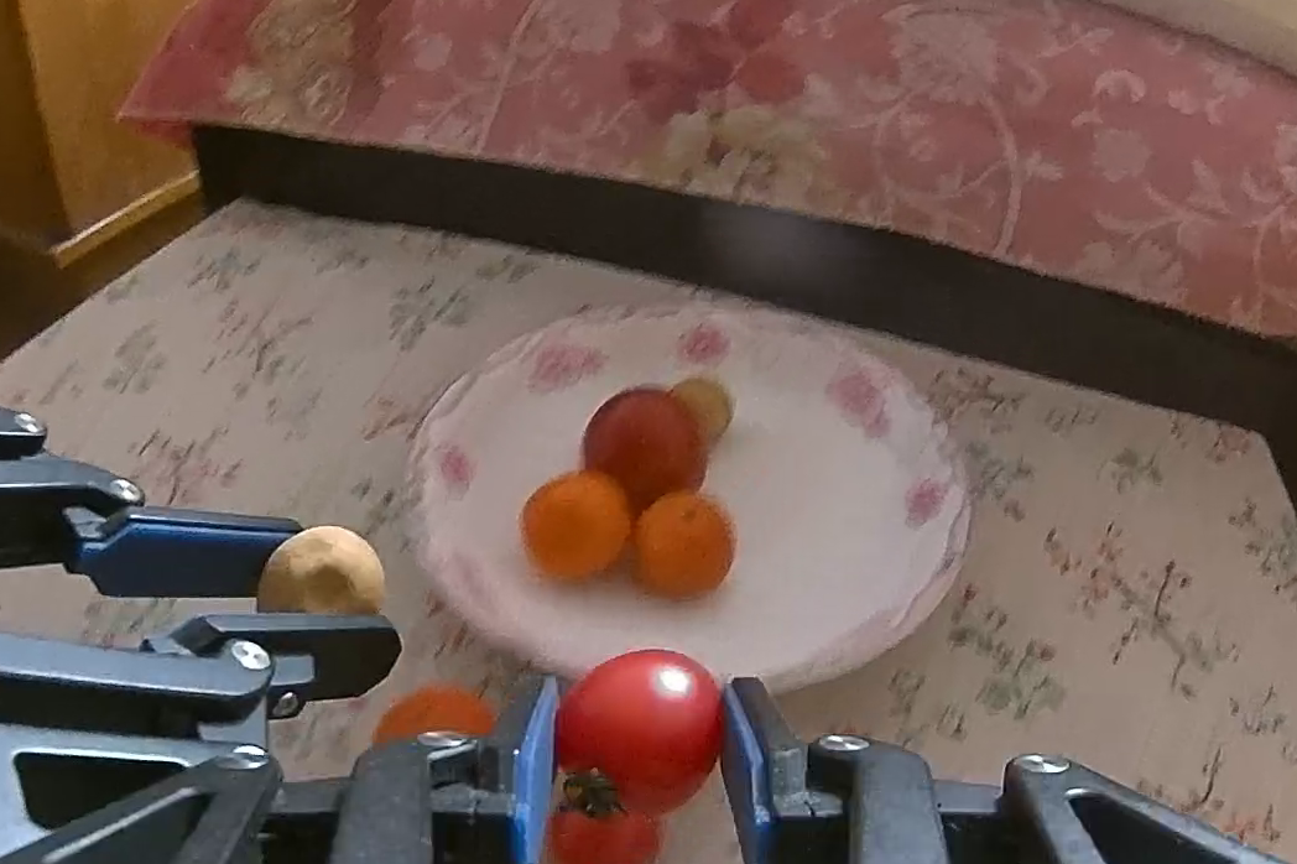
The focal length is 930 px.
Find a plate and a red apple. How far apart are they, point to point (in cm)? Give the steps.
Plate: pixel (886, 430), depth ≈ 32.4 cm
Red apple: pixel (645, 442), depth ≈ 29.5 cm
Difference across the image ≈ 8.8 cm
Depth difference = 32.4 - 29.5 = 2.9 cm
Straight-line distance = sqrt(difference across the image^2 + depth difference^2) = sqrt(8.8^2 + 2.9^2) = 9.3 cm
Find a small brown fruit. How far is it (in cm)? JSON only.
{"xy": [707, 405], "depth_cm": 32.7}
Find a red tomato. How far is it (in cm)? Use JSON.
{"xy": [641, 729], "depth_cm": 13.2}
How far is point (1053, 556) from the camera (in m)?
0.306
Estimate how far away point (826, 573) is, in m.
0.293
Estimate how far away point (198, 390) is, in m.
0.373
